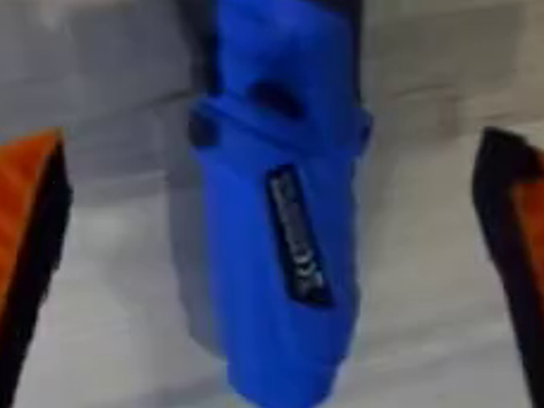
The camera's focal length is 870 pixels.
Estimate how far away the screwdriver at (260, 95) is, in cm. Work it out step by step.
True size ~ 4.6 cm
Opposite edges: (194, 100), (358, 89)
Size in the image = sqrt((358 - 194)**2 + (100 - 89)**2) = 164 px
Distance from the camera = focal length * true size / size in the image = 870 * 4.6 / 164 = 24.4 cm
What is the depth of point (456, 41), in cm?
29.3
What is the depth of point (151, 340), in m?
0.30
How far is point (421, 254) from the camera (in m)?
0.32
